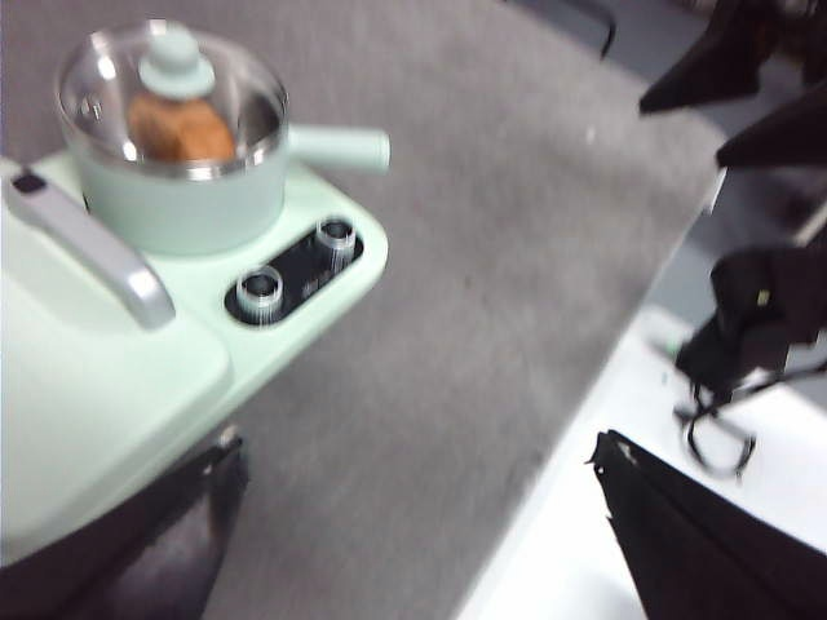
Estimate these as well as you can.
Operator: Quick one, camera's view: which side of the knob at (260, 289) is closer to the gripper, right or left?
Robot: right
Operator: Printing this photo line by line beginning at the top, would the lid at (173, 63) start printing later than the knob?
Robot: no
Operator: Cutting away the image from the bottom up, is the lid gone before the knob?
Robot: no
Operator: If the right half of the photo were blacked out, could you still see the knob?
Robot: yes
